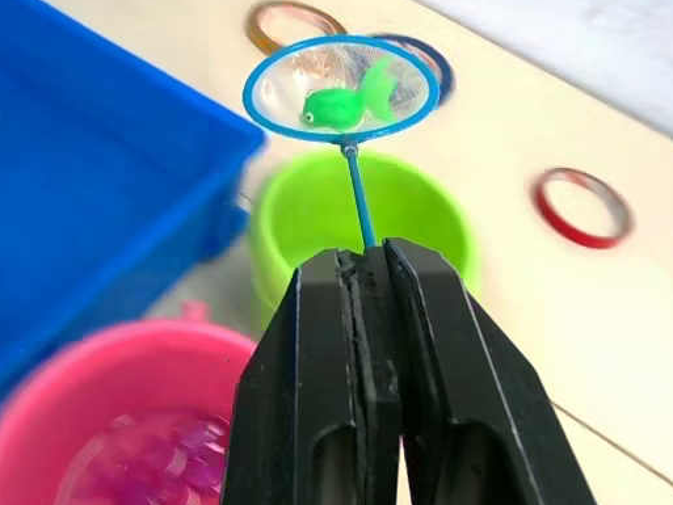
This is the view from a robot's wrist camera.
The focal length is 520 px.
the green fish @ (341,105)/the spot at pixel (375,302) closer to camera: The spot at pixel (375,302).
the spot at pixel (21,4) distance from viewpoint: 33.7 centimetres.
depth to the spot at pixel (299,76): 20.5 centimetres.
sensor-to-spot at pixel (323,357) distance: 6.2 centimetres.
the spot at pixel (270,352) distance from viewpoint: 6.6 centimetres.
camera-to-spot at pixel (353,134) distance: 19.0 centimetres.
